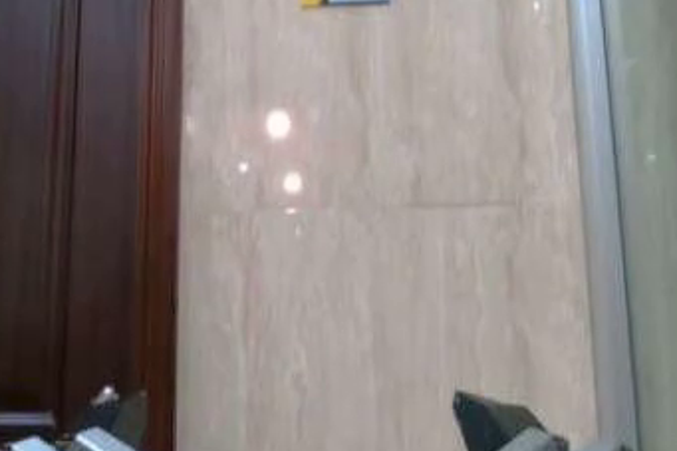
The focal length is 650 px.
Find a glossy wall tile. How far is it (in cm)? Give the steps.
Pixel: (384, 237)
Edge pixels: (185, 93), (570, 93)
Span in the image = 570 - 185 = 385 px
Real span ≈ 48.4 cm
Distance = focal length × real span / span in the image = 650 × 48.4 / 385 = 81.7 cm
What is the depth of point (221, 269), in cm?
79.4
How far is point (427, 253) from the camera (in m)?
0.781
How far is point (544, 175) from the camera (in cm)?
78.6
